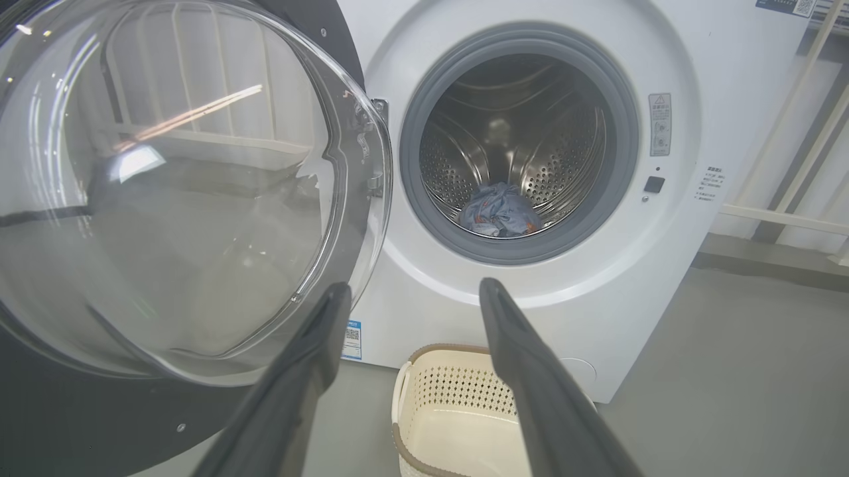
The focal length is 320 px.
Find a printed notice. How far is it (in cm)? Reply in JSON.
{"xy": [658, 100], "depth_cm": 38.3}
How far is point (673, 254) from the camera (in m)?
0.450
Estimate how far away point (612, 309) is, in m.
0.504
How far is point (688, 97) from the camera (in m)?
0.372
